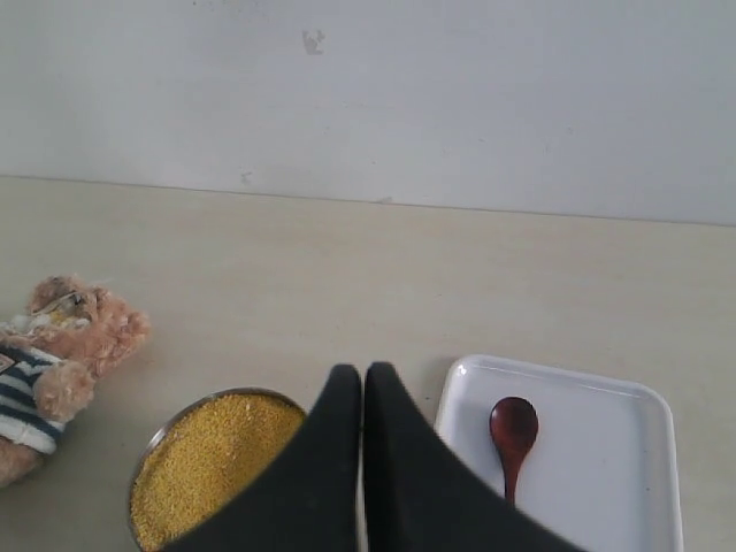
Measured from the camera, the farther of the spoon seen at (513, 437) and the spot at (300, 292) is the spot at (300, 292).
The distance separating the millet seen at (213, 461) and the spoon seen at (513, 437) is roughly 256 millimeters.
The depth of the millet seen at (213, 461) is 469 millimeters.
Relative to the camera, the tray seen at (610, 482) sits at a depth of 472 millimeters.
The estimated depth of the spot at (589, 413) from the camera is 521 millimeters.
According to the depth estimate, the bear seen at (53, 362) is 544 millimeters from the camera.
